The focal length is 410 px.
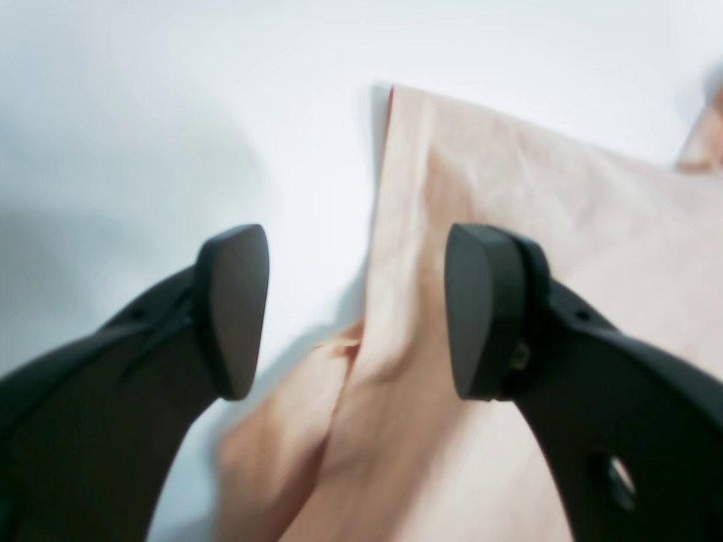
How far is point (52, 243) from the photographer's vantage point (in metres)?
0.17

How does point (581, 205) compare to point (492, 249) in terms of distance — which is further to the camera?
point (581, 205)

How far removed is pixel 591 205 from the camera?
0.23m

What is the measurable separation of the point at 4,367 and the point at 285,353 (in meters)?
0.11

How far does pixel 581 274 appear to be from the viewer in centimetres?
22.1

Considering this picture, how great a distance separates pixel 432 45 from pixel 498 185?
0.282ft

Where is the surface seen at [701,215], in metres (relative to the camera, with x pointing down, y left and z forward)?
(-0.034, -0.207, 0.244)

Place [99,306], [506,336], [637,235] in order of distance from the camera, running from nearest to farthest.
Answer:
1. [506,336]
2. [99,306]
3. [637,235]

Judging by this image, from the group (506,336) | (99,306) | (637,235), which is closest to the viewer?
(506,336)

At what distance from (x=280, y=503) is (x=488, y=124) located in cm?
21.3

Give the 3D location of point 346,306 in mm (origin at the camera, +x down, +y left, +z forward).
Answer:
(17, 7, 192)

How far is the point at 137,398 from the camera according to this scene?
0.07m

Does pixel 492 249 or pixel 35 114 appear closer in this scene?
pixel 492 249

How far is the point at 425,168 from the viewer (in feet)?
0.70

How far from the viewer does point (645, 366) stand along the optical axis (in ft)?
0.20

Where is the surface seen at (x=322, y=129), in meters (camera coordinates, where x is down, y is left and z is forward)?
(-0.070, 0.019, 0.204)

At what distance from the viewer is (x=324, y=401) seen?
0.18 m

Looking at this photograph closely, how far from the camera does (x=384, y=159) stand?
0.683ft

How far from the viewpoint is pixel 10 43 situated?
0.593 ft

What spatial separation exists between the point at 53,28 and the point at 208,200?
0.10 m

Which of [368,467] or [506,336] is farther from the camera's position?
[368,467]

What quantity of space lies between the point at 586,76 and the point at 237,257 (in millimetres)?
248

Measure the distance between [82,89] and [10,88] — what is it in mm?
28
